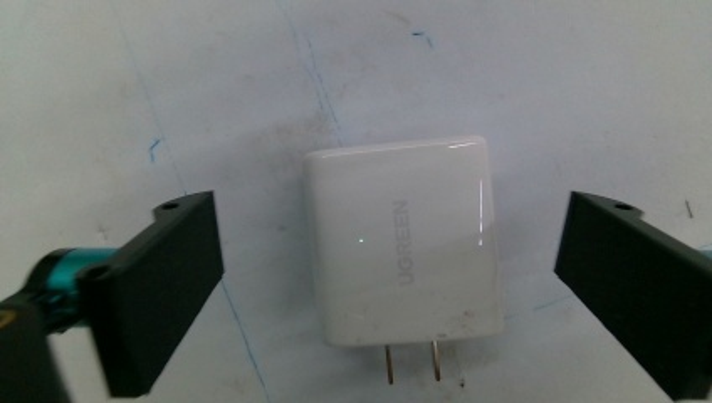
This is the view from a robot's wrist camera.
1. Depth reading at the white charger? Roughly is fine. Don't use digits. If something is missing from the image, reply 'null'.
ten centimetres
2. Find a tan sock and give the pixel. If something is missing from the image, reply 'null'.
null
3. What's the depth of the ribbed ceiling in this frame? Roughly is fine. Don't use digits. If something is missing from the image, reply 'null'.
null
